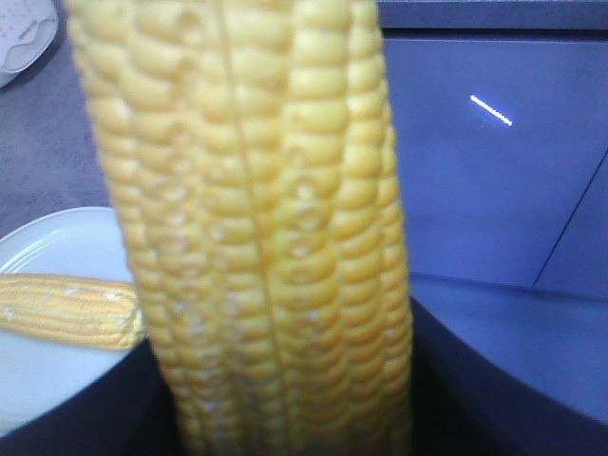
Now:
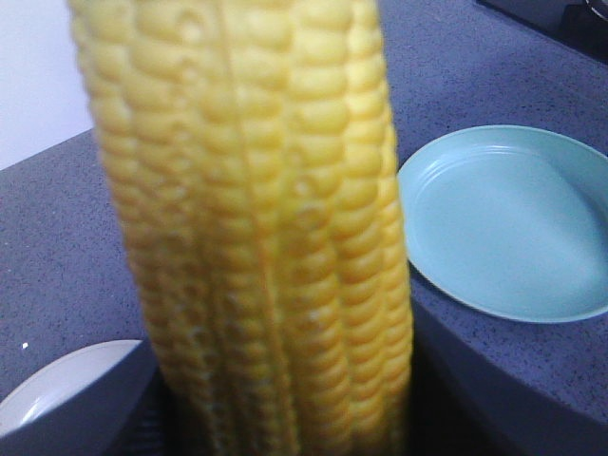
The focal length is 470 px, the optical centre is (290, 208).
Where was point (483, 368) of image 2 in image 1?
on the gripper
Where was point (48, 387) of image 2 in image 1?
[48, 387]
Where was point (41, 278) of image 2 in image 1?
hidden
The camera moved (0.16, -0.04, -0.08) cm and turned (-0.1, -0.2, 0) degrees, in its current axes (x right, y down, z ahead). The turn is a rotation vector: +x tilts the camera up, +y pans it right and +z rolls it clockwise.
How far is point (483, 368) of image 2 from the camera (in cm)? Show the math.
In image 1: it moves with the camera, so can't triangulate
Depth ≈ 7.7 cm
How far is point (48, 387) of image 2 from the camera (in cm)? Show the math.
In image 1: (48, 387)
Lens distortion: small
Corrected for the turn = (48, 387) rotated by (0.1, 0.2, 0) degrees = (50, 386)
Parallax in x = 50 - 48 = 2 px, too small to triangulate
Depth ≈ 34.9 cm
